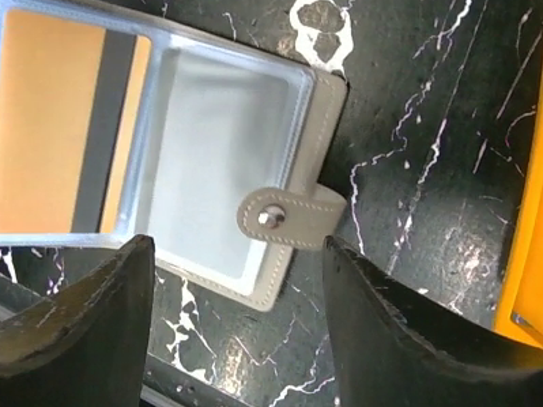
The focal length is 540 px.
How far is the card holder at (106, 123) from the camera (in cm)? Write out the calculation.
Actual span ≈ 9.9 cm
Opposite edges: (108, 246), (157, 17)
Apparent span = √((157 − 108)² + (246 − 17)²) = 234 px
Depth = focal length × actual span ÷ apparent span = 540 × 9.9 ÷ 234 = 22.8 cm
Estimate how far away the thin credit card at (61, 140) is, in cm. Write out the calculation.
Actual span ≈ 8.4 cm
Opposite edges: (48, 232), (78, 22)
Apparent span = √((78 − 48)² + (232 − 22)²) = 212 px
Depth = focal length × actual span ÷ apparent span = 540 × 8.4 ÷ 212 = 21.4 cm
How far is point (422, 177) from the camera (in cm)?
19.3
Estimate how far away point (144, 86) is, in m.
0.213
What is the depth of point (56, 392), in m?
0.071
